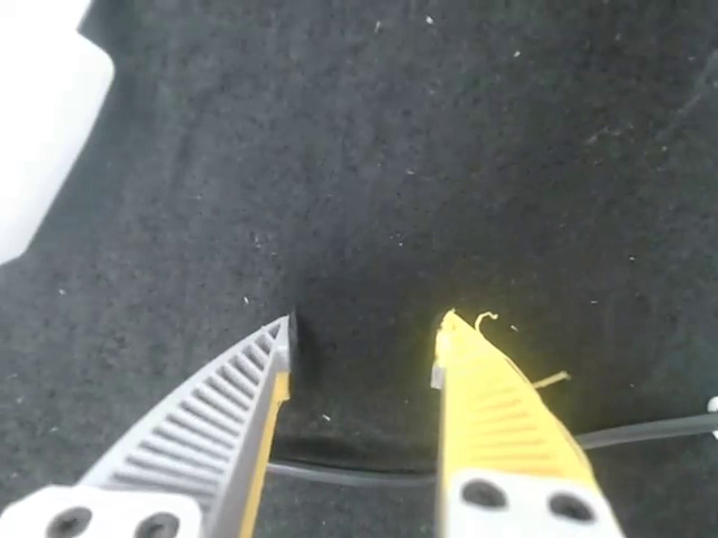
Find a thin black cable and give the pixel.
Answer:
(347,478)

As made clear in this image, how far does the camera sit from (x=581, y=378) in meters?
0.123

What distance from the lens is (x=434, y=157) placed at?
0.110 metres

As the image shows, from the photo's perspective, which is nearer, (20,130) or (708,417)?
(20,130)

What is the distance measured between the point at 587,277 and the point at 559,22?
0.182 ft

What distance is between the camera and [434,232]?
0.113 m

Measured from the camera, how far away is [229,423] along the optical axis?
91 mm

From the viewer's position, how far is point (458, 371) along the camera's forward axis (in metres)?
0.100

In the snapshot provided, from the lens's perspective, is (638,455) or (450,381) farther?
(638,455)

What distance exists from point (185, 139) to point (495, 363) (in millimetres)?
78

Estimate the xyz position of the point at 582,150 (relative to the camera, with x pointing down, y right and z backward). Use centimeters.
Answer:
(-2.4, 5.2, -11.2)

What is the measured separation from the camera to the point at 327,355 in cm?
12.3

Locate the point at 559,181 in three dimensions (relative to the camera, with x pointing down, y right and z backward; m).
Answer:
(-0.018, 0.047, -0.113)

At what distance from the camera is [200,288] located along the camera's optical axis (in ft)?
0.377

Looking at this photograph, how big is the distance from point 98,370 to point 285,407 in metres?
0.045

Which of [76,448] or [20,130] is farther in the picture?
[76,448]

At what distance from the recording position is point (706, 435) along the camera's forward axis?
0.129 metres
